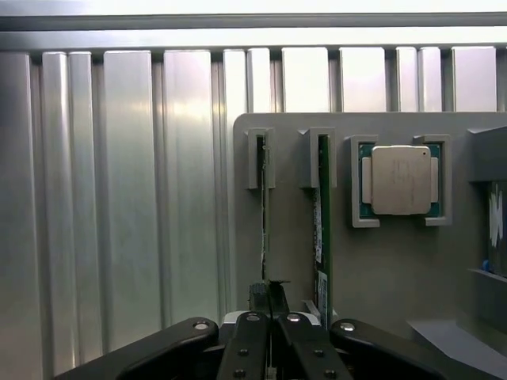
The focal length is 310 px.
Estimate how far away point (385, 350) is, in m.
0.087
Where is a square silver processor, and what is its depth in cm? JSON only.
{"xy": [400, 166], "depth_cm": 19.2}
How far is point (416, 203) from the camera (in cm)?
19.3
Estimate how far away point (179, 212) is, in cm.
20.9
